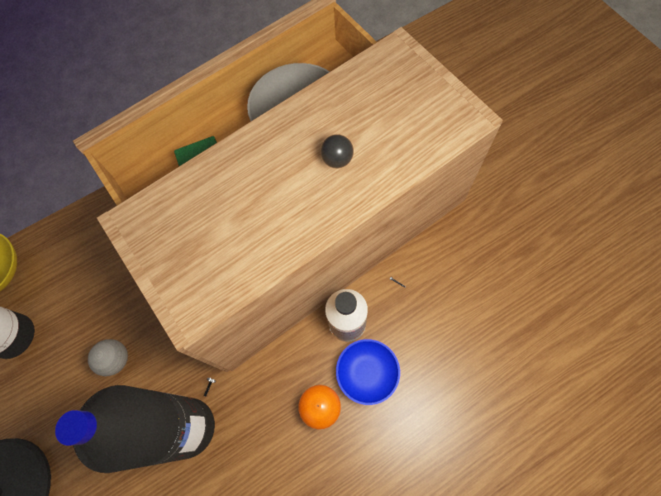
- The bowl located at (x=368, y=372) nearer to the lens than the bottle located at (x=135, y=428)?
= no
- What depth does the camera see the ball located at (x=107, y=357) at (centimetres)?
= 70.7
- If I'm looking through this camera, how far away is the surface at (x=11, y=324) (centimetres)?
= 73.0
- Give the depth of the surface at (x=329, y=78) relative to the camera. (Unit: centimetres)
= 66.5
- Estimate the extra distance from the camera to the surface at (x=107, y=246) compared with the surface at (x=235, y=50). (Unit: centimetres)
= 11.8
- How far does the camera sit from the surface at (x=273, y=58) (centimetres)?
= 76.2
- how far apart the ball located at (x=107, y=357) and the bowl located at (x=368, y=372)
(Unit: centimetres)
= 39.7
